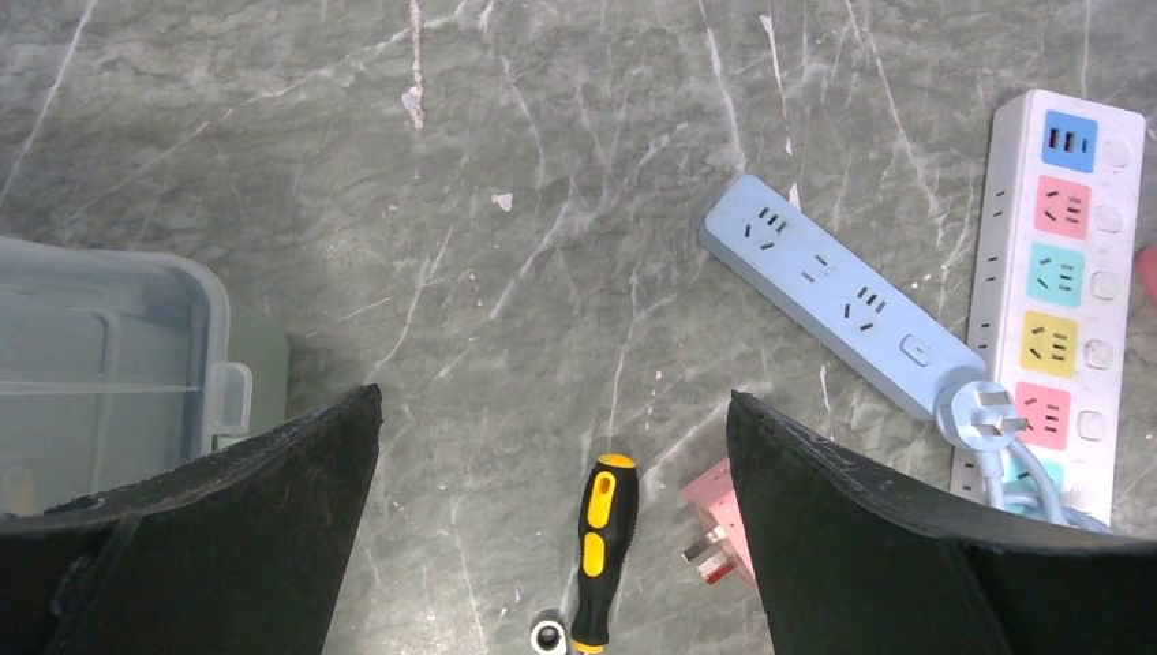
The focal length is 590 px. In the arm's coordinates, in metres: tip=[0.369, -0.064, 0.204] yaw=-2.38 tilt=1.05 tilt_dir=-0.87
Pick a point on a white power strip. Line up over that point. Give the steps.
White power strip: pixel (1062, 180)
Going straight down, the gripper lands at: (530, 414)
Error right in the picture ≈ 0.313 m
Error up in the picture ≈ 0.143 m
Picture right, in the arm's axes = (cos(yaw), sin(yaw)) = (cos(-2.38), sin(-2.38)) = (-0.724, -0.690)
Picture up, in the arm's axes = (-sin(yaw), cos(yaw)) = (0.690, -0.724)
Move = error right × picture right + error up × picture up = 0.313 × (-0.724, -0.690) + 0.143 × (0.690, -0.724) = (-0.128, -0.320) m
New position = tip + move = (0.369, -0.064) + (-0.128, -0.320) = (0.241, -0.384) m
Length of the move = √((-0.128)² + (-0.320)²) = 0.345 m
Lined up to begin with (within 0.02 m)? 0.345 ≥ 0.02, so no
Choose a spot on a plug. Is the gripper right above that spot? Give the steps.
Plug: pixel (721, 553)
Going straight down, the gripper lands at: (530, 414)
Error right in the picture ≈ 0.101 m
Error up in the picture ≈ -0.071 m
Picture right, in the arm's axes = (cos(yaw), sin(yaw)) = (cos(-2.38), sin(-2.38)) = (-0.724, -0.690)
Picture up, in the arm's axes = (-sin(yaw), cos(yaw)) = (0.690, -0.724)
Move = error right × picture right + error up × picture up = 0.101 × (-0.724, -0.690) + (-0.071) × (0.690, -0.724) = (-0.122, -0.018) m
New position = tip + move = (0.369, -0.064) + (-0.122, -0.018) = (0.247, -0.082) m
Length of the move = √((-0.122)² + (-0.018)²) = 0.123 m
Lined up (within 0.02 m)? 0.123 ≥ 0.02, so no
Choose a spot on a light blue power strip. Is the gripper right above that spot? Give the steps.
Light blue power strip: pixel (772, 246)
Going straight down, the gripper lands at: (530, 414)
Error right in the picture ≈ 0.131 m
Error up in the picture ≈ 0.094 m
Picture right, in the arm's axes = (cos(yaw), sin(yaw)) = (cos(-2.38), sin(-2.38)) = (-0.724, -0.690)
Picture up, in the arm's axes = (-sin(yaw), cos(yaw)) = (0.690, -0.724)
Move = error right × picture right + error up × picture up = 0.131 × (-0.724, -0.690) + 0.094 × (0.690, -0.724) = (-0.030, -0.158) m
New position = tip + move = (0.369, -0.064) + (-0.030, -0.158) = (0.339, -0.222) m
Length of the move = √((-0.030)² + (-0.158)²) = 0.161 m
Lined up (within 0.02 m)? 0.161 ≥ 0.02, so no
